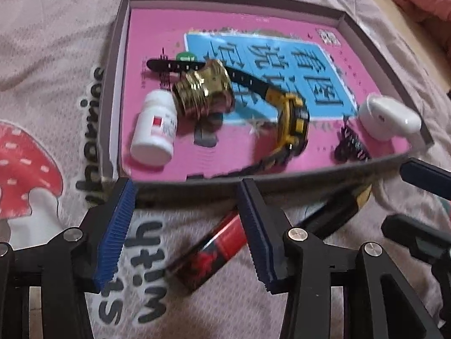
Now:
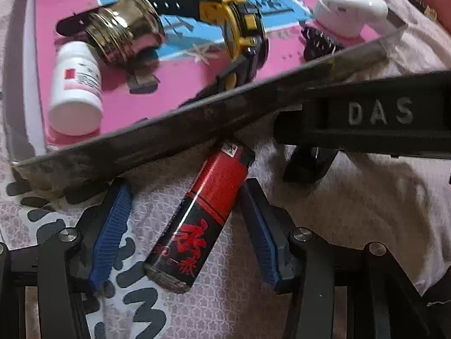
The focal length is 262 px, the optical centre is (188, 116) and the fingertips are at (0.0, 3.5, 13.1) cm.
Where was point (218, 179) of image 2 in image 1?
[235, 229]
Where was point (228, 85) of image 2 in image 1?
[267, 165]
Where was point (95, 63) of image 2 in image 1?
[176, 114]
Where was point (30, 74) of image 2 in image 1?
[117, 95]
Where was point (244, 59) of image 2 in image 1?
[285, 151]
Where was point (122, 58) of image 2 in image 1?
[197, 115]
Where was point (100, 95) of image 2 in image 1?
[174, 143]
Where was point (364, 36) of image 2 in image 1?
[394, 143]
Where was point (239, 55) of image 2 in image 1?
[282, 147]
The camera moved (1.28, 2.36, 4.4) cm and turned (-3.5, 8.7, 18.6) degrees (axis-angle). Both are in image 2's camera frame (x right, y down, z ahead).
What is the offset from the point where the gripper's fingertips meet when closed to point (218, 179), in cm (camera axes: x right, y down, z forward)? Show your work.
Same point in image 1: (235, 229)
Lens distortion: too large to triangulate
Depth by eye ≈ 12.1 cm
Right of the camera = (x − centre x) × depth / focal length = (218 − 188) × 12.1 / 262 = 1.4 cm
Down from the camera = (y − centre y) × depth / focal length = (179 − 116) × 12.1 / 262 = 2.9 cm
From the fingertips = (right, down, depth) − fingertips = (1.4, 2.9, 12.1) − (0.0, 3.5, 13.1) = (1.4, -0.6, -1.0) cm
Would the fingertips close on that exact spot? yes
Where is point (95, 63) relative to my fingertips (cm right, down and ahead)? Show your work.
Same point in image 1: (176, 114)
Lens distortion: small
With the camera's turn undone = (176, 114) rotated by (3.5, -8.7, -18.6) degrees = (134, 109)
Disparity in y = 109 − 63 = 46 px
Pixels from centre = 109 − 116 = -7 px
Depth = (focal length × move down − pixels from centre × move ahead) / disparity = (262 × 2.36 − (-7) × 4.4) / 46 = (618.32 − (-30.8)) / 46 = 649.12 / 46 = 14.1 cm
Right of the camera ≈ -5.3 cm
Down from the camera ≈ -3.0 cm
From the fingertips = (right, down, depth) − fingertips = (-5.3, -3.0, 14.1) − (0.0, 3.5, 13.1) = (-5.3, -6.5, 1.0) cm
Would the fingertips close on that exact spot? no
